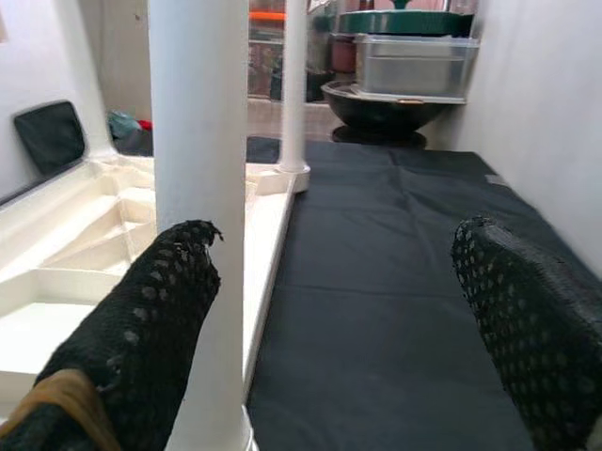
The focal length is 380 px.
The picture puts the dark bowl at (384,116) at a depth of 1.014 m.
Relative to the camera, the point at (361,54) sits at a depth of 0.988 m.
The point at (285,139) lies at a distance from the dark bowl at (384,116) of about 0.462 m.
